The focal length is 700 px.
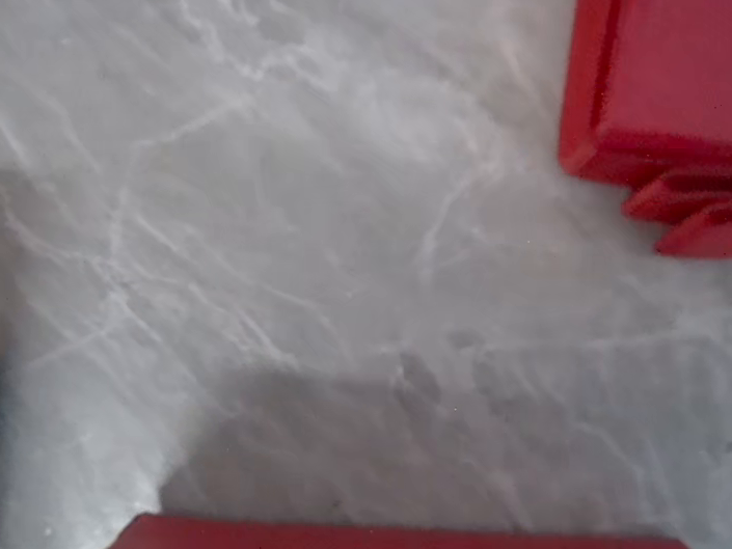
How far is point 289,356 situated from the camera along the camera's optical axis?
4.13 inches

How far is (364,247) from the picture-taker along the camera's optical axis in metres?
0.104

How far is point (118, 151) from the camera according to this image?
0.107 metres

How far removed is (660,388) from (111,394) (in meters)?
0.083

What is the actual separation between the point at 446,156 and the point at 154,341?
0.167 ft

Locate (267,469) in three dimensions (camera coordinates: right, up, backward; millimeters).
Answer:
(-15, -28, -105)

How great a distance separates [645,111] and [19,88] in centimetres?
8.8

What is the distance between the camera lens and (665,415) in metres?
0.101

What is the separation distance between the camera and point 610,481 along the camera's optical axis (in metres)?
0.101

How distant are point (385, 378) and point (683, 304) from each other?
0.045 m

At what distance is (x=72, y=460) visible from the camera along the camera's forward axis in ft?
0.352

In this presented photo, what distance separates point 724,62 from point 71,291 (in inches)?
3.63

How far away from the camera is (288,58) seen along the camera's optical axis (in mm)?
105

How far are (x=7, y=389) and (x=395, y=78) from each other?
0.241 feet

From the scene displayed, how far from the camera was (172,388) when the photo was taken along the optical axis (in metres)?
0.106

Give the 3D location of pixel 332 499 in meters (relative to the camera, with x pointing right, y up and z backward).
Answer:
(-0.005, -0.032, -0.104)

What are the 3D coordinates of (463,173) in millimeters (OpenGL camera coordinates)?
(14, 13, -103)

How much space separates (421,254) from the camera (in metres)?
0.103
